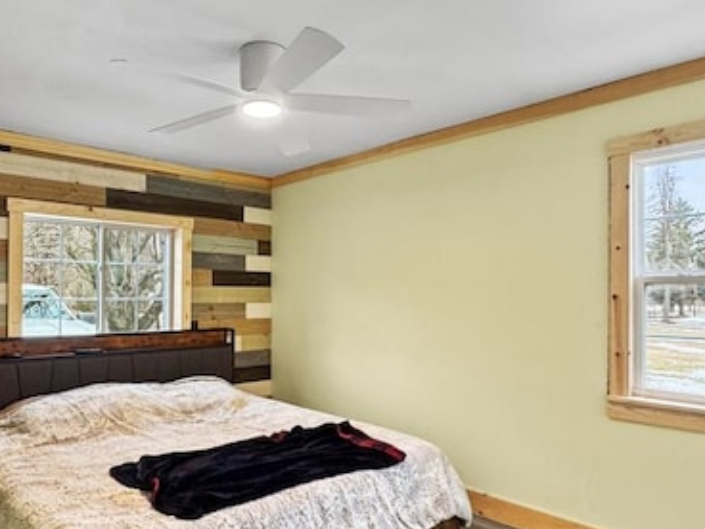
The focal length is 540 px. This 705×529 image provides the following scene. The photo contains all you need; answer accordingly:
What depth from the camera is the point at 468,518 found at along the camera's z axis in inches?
113

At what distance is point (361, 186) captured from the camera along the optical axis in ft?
14.4

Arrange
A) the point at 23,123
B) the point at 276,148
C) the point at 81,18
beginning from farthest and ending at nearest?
the point at 276,148 > the point at 23,123 > the point at 81,18

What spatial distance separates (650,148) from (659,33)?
0.62m

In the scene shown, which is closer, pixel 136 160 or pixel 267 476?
pixel 267 476

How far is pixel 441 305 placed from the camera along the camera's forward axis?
3812mm

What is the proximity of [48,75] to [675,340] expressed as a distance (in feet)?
11.6

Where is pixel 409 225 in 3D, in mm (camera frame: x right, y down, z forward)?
(384, -270, 4049)

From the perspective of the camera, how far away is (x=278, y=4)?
7.06 feet

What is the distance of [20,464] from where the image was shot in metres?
2.37

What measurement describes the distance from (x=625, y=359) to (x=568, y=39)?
165 cm

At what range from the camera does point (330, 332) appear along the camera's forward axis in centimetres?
456

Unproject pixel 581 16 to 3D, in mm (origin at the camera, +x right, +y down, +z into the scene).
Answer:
(909, -997, 2407)

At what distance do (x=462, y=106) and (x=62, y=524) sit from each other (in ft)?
9.87

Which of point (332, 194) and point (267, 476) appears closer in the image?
point (267, 476)

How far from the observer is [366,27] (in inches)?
94.1

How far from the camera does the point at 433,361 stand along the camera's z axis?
12.6ft

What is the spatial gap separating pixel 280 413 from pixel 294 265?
1.68 meters

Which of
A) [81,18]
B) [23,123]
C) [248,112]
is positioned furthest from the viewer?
[23,123]

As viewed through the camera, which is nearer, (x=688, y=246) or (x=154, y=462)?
(x=154, y=462)

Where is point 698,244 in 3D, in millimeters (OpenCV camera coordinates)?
(1724, -85, 2978)

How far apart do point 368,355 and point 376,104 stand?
2.24m

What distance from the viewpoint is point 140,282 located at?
4235mm
